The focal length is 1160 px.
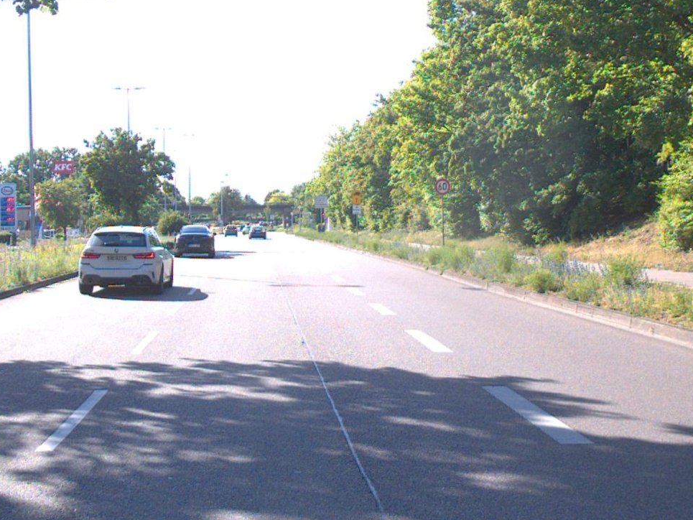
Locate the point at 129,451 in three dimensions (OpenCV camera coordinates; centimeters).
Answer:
(-149, 125, 802)

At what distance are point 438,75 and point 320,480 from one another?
149 ft

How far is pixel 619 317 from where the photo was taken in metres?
18.7

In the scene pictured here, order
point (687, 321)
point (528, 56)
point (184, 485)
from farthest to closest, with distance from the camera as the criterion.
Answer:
point (528, 56), point (687, 321), point (184, 485)

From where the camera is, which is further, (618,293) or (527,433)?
(618,293)

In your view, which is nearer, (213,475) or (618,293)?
(213,475)

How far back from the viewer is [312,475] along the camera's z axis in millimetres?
7314

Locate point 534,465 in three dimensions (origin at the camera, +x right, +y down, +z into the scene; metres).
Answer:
(1.22, 1.27, 7.61)

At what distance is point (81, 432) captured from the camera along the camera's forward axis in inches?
341

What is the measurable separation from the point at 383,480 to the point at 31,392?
4807mm

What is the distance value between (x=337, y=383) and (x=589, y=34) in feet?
48.7

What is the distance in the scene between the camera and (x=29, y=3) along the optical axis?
1864 cm

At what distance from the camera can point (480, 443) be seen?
8.23 meters

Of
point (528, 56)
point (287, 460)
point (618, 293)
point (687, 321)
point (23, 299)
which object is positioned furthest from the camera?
point (528, 56)

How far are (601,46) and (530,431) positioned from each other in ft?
54.5

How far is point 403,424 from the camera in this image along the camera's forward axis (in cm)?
900

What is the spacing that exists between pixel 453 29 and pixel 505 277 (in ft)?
79.8

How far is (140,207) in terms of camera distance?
70.6 metres

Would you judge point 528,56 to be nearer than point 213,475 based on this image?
No

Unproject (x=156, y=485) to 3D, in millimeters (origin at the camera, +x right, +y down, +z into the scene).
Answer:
(-1123, 1268, 6887)

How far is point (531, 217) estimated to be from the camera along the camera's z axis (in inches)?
1776

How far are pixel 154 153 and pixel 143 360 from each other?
193 ft

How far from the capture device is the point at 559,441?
829cm
